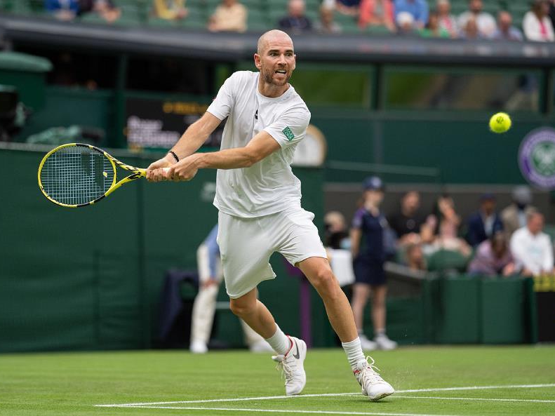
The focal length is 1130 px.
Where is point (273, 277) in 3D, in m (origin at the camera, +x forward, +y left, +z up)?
(7.42, 0.03, -0.46)

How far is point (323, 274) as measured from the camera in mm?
6913

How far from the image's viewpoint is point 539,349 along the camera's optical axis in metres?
15.0

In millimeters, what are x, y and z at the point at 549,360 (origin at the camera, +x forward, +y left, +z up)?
(12102, -2915, -1638)

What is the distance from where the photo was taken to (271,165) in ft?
23.7

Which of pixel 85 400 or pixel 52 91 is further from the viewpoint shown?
pixel 52 91

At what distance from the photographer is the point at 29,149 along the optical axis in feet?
42.9

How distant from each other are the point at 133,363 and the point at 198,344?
2.72m

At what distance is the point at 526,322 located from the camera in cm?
1679

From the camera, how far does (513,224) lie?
1830 centimetres

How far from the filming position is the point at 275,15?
821 inches

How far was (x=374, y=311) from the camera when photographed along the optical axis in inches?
598

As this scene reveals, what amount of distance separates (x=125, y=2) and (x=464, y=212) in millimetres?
7006

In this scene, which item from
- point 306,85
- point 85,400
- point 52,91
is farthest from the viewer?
point 306,85

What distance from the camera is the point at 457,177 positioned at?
21679 mm

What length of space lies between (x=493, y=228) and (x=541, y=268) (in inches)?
46.5

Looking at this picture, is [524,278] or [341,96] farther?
[341,96]

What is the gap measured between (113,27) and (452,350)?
24.4 feet

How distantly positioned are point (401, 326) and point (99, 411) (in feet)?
35.7

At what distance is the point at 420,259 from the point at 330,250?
204cm

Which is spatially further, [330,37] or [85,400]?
[330,37]

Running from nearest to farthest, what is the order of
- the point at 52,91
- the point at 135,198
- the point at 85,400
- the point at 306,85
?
1. the point at 85,400
2. the point at 135,198
3. the point at 52,91
4. the point at 306,85

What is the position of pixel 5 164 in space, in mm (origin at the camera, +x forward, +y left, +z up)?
(12977, 3114, 499)
